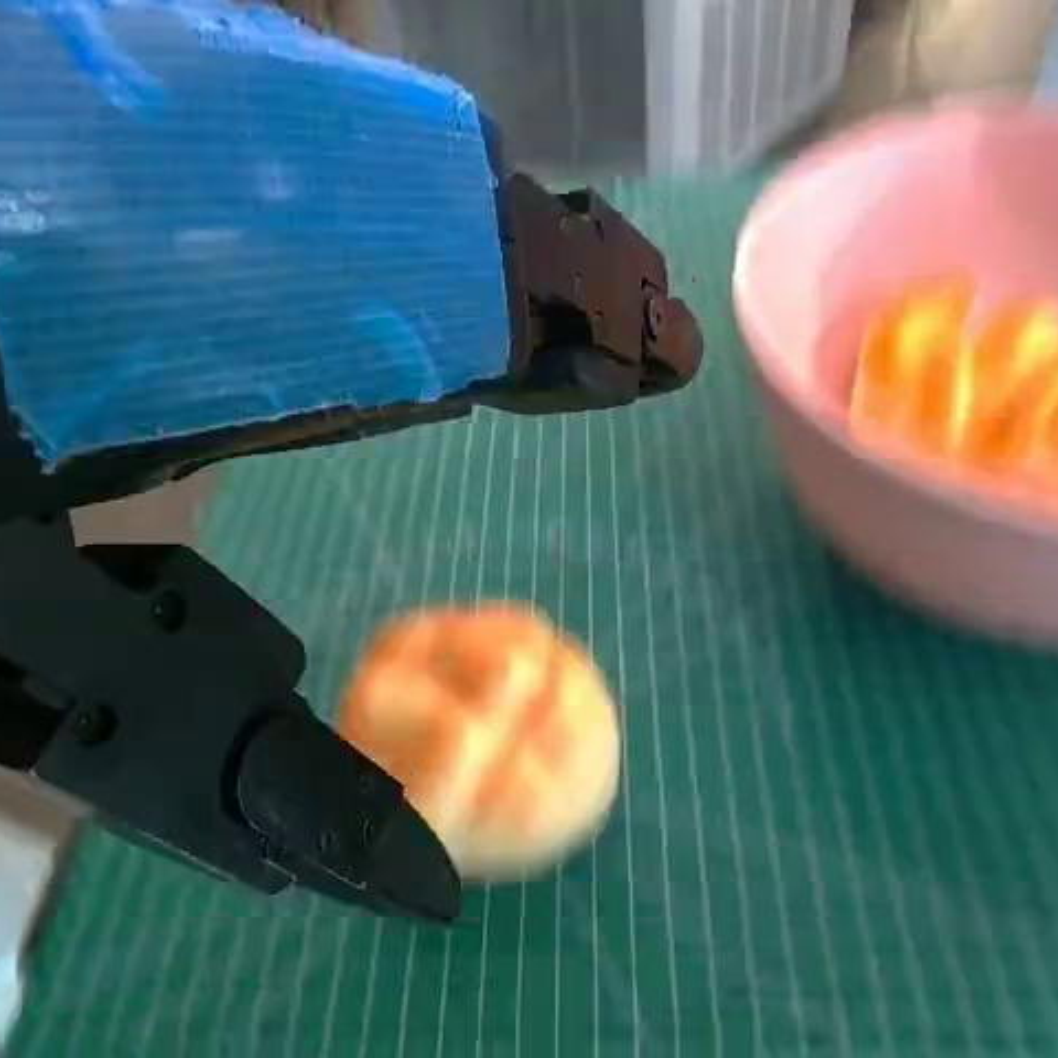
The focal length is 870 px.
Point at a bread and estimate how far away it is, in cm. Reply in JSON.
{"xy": [479, 706], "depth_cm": 21.2}
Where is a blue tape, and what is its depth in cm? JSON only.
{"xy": [234, 210], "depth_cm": 6.0}
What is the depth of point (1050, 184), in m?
0.295
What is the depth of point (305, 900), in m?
0.240
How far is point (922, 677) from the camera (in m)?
0.261
